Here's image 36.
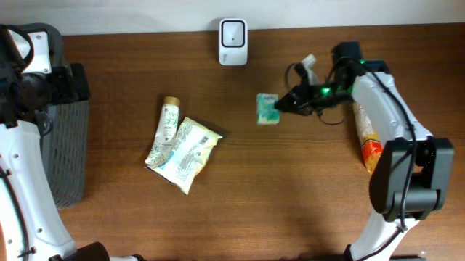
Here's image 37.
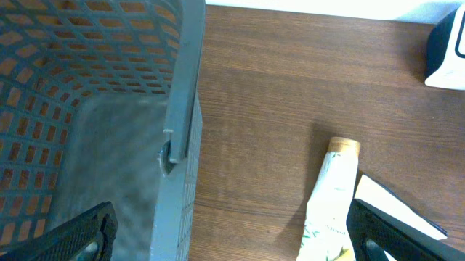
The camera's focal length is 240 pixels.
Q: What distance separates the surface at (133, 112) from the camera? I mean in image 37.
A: The depth is 417 millimetres.
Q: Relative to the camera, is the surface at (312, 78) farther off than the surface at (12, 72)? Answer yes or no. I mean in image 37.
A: yes
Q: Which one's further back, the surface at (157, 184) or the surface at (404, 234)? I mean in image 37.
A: The farther one is the surface at (157, 184).
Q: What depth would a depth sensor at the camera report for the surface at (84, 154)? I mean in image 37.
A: Around 403 millimetres.
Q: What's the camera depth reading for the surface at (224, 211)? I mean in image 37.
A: Close to 410 millimetres.
